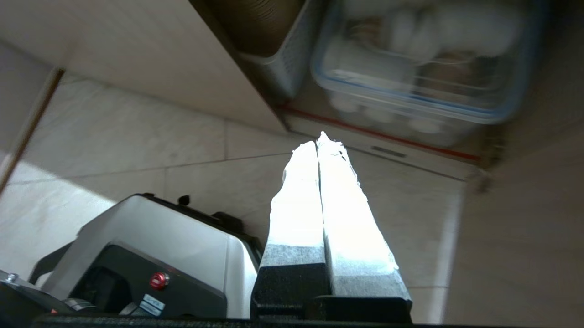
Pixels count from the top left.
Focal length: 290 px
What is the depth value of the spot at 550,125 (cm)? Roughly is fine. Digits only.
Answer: 34
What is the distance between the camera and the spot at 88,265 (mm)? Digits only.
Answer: 546
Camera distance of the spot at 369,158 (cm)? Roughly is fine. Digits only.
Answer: 71
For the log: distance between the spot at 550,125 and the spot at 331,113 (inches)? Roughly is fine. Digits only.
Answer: 15
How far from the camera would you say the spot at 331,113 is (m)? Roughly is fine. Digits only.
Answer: 0.66
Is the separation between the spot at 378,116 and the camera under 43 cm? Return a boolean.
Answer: false
